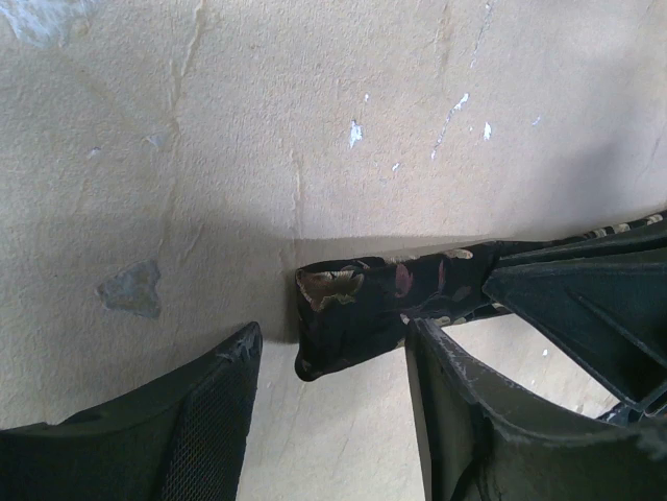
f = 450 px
1. Identify the one closer to the camera: the spot at pixel (131, 439) or the spot at pixel (165, 148).
the spot at pixel (131, 439)
2. Would you say the spot at pixel (16, 175) lies more than 4.4 centimeters from where the camera is? True or false?
true
3. Give me the range from the camera to the spot at pixel (349, 319). Report lengths in centimeters.
15.2 centimeters
4. Is the spot at pixel (484, 44) or is the spot at pixel (285, 79) the farther one from the camera?
the spot at pixel (484, 44)
5. The spot at pixel (508, 389) from the spot at pixel (484, 44), distance (centimeters)?
14.4 centimeters
6. Guess how far the spot at pixel (508, 389) is from the lens. Report lengths in centimeters.
8.7 centimeters
